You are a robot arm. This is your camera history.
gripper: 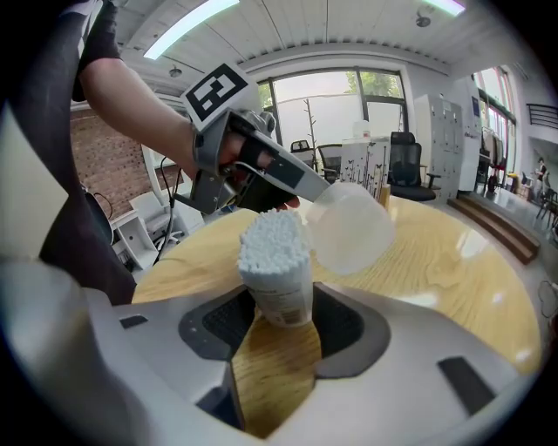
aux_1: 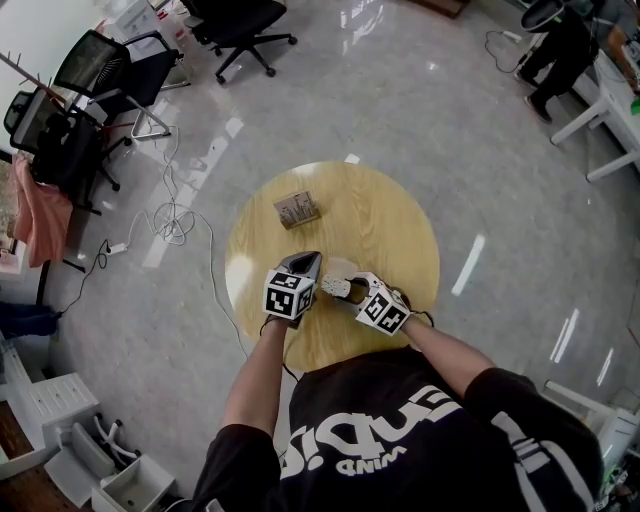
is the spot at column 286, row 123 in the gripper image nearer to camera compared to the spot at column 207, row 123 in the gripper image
no
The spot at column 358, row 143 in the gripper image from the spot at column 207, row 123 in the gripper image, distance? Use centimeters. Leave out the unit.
24
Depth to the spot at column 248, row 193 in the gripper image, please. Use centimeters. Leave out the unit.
16
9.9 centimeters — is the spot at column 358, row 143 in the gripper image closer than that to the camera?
no
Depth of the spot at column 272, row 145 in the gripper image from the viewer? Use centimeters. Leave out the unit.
11
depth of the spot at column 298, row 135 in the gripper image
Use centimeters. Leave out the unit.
236
